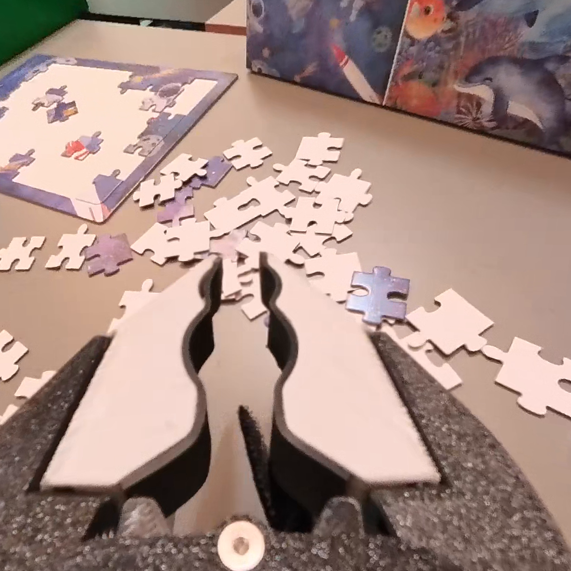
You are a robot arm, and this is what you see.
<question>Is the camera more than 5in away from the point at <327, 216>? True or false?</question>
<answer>true</answer>
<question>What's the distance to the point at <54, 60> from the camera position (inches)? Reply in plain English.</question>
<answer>The depth of the point at <54, 60> is 18.2in.</answer>
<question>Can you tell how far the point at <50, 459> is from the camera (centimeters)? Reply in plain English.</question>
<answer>The estimated depth of the point at <50, 459> from the camera is 6.2cm.</answer>
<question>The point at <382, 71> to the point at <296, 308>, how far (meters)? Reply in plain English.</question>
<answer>The point at <296, 308> lies at a distance from the point at <382, 71> of about 0.279m.</answer>
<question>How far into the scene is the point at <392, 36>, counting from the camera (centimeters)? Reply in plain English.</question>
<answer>The point at <392, 36> has a depth from the camera of 30.0cm.</answer>
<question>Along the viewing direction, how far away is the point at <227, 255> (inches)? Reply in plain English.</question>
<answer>Relative to the camera, the point at <227, 255> sits at a depth of 9.7in.</answer>
